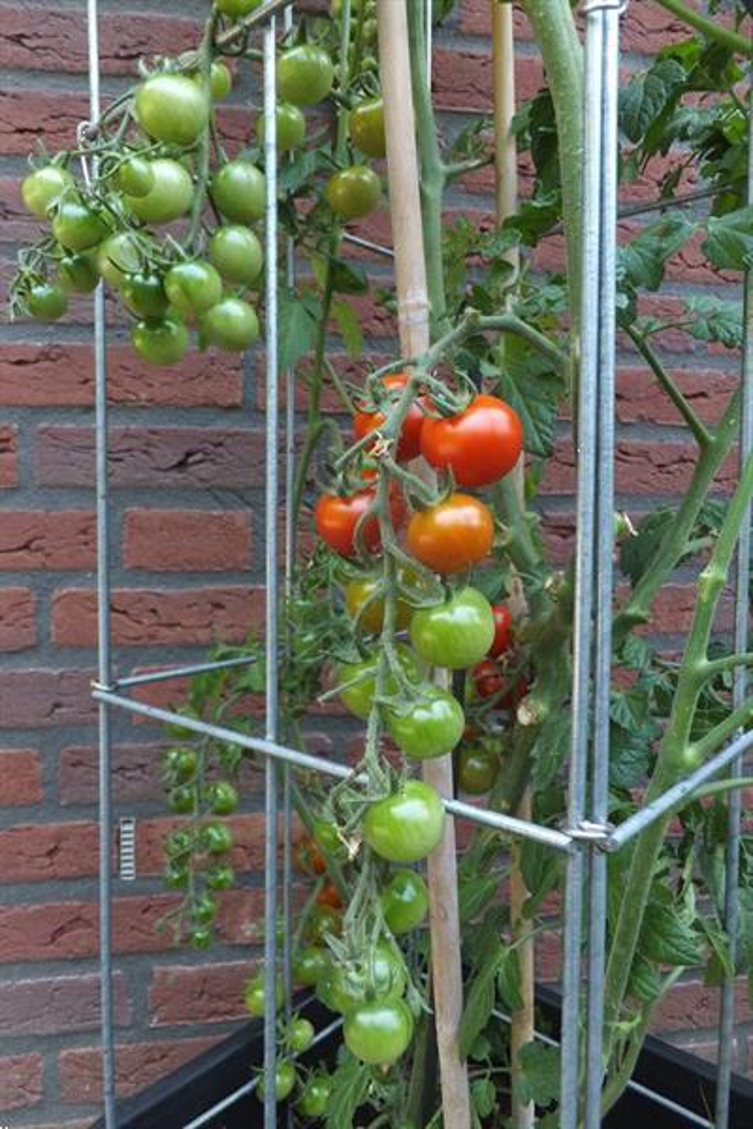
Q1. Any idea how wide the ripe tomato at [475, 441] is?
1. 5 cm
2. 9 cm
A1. 1

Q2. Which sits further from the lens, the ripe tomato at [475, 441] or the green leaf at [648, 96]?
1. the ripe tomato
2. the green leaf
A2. 2

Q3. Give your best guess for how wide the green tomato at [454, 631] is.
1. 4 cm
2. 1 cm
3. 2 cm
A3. 1

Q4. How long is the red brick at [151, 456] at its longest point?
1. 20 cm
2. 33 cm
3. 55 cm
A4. 1

